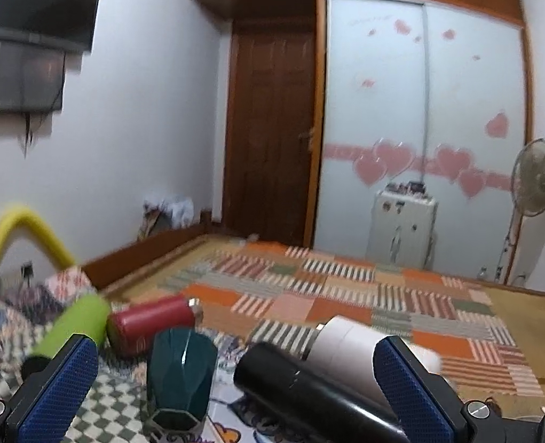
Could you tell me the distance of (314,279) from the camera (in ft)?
3.835

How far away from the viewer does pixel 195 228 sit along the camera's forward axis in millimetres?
1500

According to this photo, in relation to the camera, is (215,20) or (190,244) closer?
(190,244)

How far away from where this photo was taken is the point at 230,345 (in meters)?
0.422

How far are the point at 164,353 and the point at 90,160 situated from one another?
1.578m

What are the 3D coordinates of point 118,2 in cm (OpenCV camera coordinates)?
(-83.1, -130.1, 145.0)

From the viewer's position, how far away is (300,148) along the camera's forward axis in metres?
2.841

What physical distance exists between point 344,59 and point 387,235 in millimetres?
1211

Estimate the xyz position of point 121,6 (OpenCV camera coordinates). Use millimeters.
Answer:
(-826, -1292, 1490)

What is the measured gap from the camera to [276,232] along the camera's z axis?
3.034 m

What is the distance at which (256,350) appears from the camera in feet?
1.004

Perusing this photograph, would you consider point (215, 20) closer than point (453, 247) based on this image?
No

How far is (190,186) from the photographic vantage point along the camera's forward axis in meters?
2.667

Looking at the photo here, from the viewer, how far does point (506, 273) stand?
1792mm

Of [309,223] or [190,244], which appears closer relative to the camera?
[190,244]

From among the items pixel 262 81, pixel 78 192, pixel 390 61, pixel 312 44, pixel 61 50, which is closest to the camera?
pixel 61 50

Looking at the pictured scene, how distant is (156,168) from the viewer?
2.152 m

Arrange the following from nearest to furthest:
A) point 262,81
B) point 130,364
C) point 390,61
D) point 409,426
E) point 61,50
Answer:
point 409,426, point 130,364, point 61,50, point 390,61, point 262,81

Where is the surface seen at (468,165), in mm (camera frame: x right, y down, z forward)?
(1331, -399, 1924)

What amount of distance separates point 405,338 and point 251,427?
66.4 cm

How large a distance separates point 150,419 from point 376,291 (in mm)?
974

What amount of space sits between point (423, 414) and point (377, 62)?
2325mm

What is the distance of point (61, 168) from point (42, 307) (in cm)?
98.8
